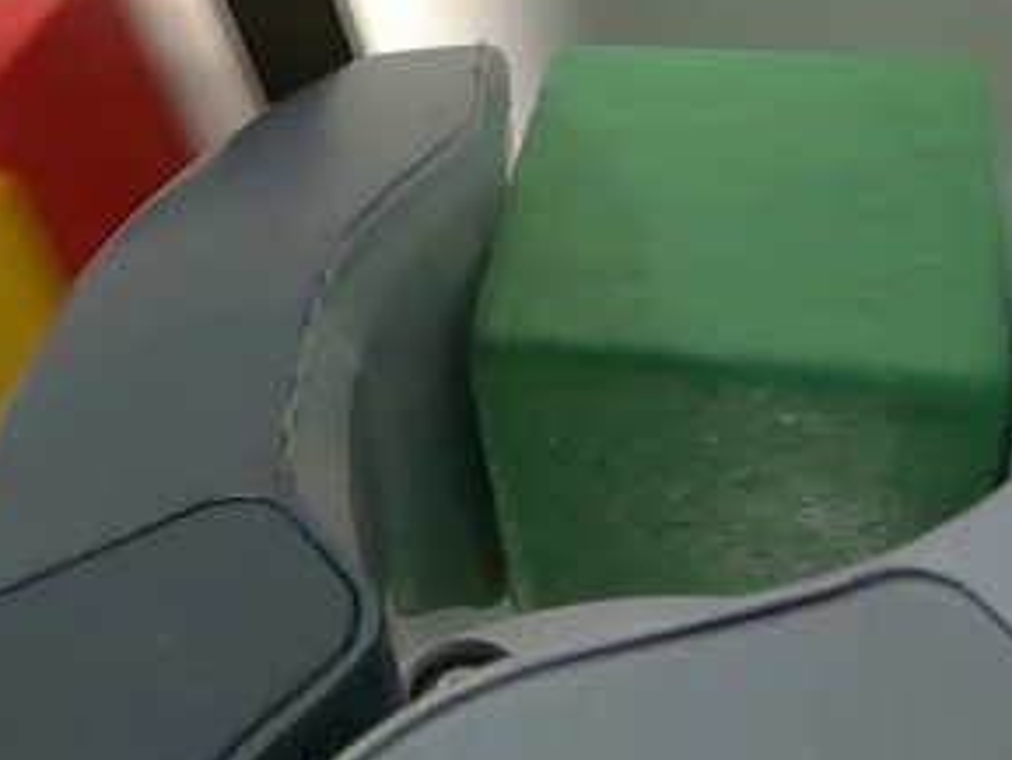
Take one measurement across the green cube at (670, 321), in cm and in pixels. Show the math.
True size: about 4.0 cm
Opposite edges: (475, 331), (1010, 306)
Size in pixels = sqrt((1010 - 475)^2 + (331 - 306)^2) = 536 px
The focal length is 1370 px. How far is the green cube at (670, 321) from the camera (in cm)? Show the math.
Distance from the camera = focal length * true size / size in pixels = 1370 * 4.0 / 536 = 10.2 cm
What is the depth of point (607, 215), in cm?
11.4
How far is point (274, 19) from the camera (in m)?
0.174
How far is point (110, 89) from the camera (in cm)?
16.9
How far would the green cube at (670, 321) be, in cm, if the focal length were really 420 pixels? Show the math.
Distance from the camera = focal length * true size / size in pixels = 420 * 4.0 / 536 = 3.1 cm
